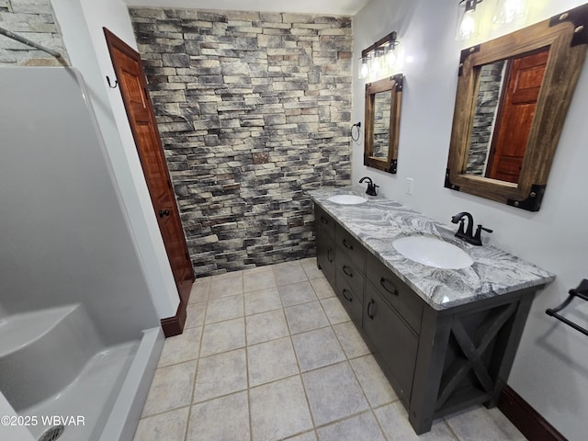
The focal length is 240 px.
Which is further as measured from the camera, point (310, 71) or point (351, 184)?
point (351, 184)

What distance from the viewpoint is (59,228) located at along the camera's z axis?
59.2 inches

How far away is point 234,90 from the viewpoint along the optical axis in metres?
2.23

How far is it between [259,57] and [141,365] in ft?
8.52

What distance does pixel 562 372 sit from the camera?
3.38ft

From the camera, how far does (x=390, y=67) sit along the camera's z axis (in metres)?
1.90

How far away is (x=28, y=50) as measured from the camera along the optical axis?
1272 millimetres

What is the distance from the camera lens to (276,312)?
2.15 metres

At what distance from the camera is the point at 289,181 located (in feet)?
8.66

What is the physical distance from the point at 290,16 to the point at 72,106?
191 cm

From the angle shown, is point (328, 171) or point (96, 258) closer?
point (96, 258)

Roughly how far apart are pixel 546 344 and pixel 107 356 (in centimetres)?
259

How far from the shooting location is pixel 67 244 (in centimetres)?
154

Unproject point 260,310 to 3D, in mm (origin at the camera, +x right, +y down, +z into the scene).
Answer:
(-304, 813, 2195)

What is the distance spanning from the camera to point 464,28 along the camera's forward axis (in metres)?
1.22

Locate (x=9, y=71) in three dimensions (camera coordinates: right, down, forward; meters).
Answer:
(-1.46, -0.77, 1.24)

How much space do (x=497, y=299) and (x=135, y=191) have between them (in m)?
2.05

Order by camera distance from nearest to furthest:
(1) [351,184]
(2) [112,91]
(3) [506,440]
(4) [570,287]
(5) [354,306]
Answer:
(4) [570,287], (3) [506,440], (2) [112,91], (5) [354,306], (1) [351,184]

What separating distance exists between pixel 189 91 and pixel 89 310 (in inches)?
74.6

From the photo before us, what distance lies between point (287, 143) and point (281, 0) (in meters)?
1.13

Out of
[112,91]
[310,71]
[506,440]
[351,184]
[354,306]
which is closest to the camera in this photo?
[506,440]

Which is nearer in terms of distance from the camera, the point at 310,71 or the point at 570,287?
the point at 570,287

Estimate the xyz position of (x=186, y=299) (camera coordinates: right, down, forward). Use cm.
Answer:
(-103, 76, 231)
